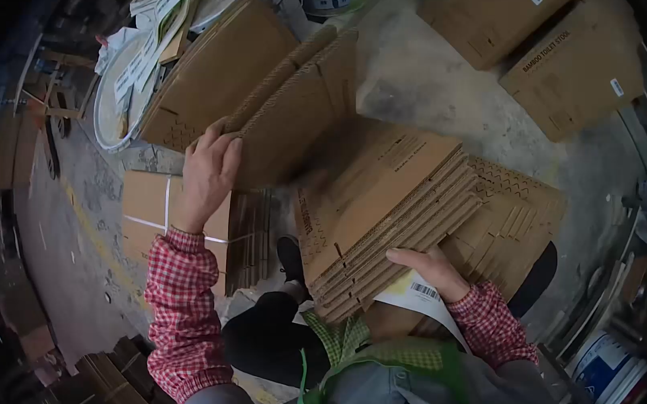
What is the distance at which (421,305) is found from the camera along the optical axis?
0.30 meters

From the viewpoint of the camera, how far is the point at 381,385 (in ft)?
0.67

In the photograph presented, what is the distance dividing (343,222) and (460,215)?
0.19m

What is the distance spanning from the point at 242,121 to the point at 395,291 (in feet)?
1.06

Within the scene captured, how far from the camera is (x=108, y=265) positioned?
1041 millimetres

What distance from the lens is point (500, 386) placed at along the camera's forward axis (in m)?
0.15

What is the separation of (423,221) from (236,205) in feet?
1.59

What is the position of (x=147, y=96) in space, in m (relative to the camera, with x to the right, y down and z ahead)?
(-0.352, -0.220, 0.368)

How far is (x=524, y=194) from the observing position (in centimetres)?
34.9

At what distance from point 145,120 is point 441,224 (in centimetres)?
55.2

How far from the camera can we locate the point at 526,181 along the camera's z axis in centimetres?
37.1

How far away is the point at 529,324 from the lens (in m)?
0.69

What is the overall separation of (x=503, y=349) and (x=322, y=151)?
27.28 inches

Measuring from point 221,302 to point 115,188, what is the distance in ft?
2.79

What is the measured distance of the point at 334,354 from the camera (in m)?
0.44

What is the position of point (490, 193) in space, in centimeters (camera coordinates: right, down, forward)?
(30.5, -2.2, 37.9)

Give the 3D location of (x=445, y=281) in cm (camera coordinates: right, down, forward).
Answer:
(17.2, 11.0, 30.5)

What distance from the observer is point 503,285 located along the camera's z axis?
1.088 ft
